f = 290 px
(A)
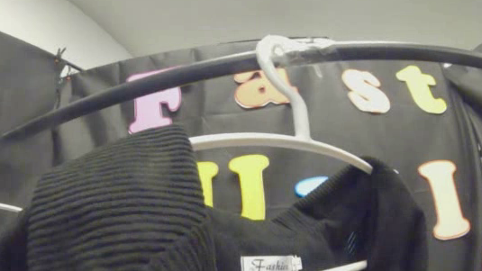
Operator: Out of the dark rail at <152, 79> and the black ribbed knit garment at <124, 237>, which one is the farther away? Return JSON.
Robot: {"answer": "dark rail"}
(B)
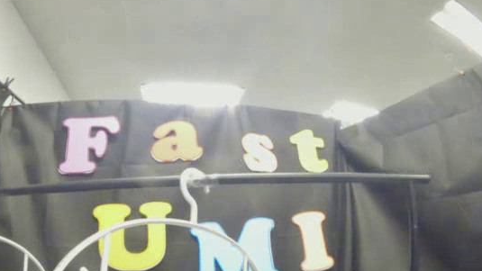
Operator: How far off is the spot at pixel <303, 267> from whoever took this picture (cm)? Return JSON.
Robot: {"answer_cm": 113.3}
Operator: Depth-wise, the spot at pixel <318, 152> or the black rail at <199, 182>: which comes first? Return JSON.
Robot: {"answer": "black rail at <199, 182>"}
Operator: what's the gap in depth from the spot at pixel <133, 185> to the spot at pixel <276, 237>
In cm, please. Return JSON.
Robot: {"answer_cm": 74.7}
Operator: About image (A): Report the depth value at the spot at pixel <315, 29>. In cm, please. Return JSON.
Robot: {"answer_cm": 281.0}
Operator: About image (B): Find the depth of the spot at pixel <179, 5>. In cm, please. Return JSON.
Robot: {"answer_cm": 235.6}
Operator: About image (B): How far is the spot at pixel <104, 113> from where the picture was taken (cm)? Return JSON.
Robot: {"answer_cm": 138.2}
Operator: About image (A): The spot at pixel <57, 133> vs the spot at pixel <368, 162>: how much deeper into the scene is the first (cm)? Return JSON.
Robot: {"answer_cm": 85.3}
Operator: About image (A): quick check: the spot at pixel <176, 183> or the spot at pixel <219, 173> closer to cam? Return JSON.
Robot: {"answer": "spot at pixel <176, 183>"}
